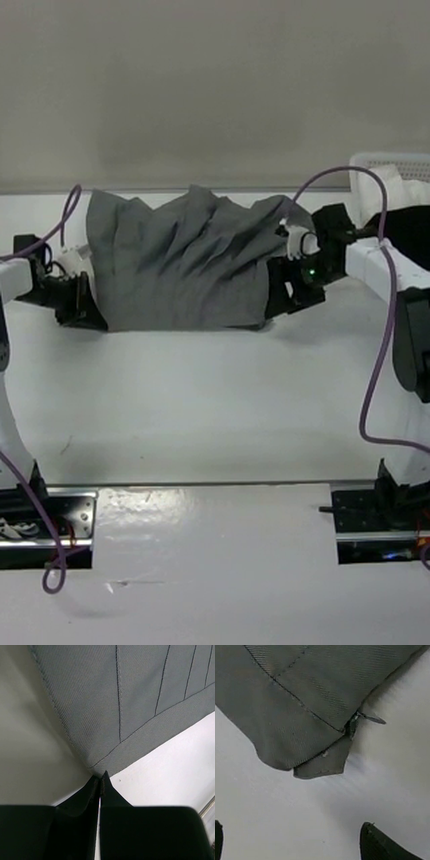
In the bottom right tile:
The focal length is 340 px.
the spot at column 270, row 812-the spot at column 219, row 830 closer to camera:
The spot at column 219, row 830
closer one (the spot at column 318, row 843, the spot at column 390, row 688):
The spot at column 390, row 688
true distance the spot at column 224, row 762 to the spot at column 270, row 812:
4.8cm
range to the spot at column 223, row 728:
22.8cm
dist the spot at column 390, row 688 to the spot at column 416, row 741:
3.0cm
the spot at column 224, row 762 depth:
23.6cm
